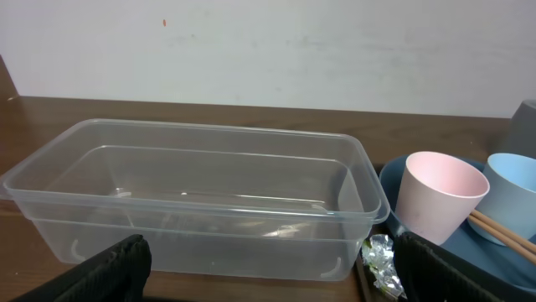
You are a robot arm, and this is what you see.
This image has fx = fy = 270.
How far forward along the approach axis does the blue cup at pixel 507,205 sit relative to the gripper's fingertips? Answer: 15.1 centimetres along the approach axis.
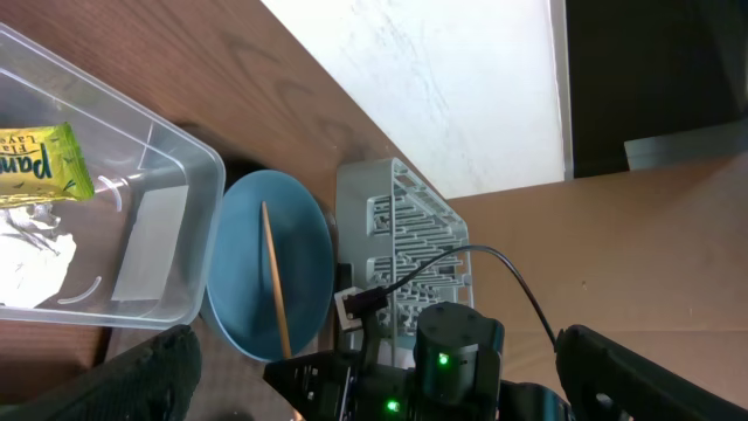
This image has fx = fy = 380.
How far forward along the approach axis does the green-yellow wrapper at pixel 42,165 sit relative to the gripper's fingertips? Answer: 14.6 centimetres along the approach axis.
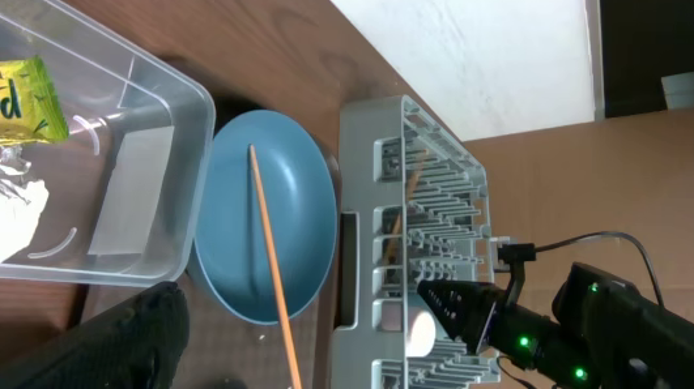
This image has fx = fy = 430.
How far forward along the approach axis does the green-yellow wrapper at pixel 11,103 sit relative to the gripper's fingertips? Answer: 14.7 centimetres along the approach axis.
